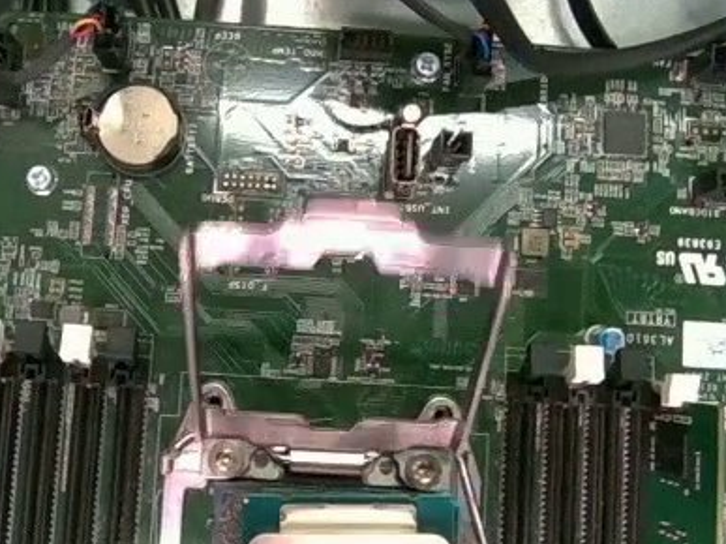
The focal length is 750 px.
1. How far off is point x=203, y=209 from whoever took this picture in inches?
7.2 inches
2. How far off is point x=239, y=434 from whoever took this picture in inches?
6.8 inches
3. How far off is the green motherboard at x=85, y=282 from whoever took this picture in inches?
7.0 inches
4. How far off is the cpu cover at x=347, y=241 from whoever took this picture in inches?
7.3 inches
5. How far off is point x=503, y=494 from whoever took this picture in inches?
7.1 inches
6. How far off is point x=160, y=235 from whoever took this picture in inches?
7.2 inches
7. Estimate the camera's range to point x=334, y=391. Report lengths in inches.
7.1 inches
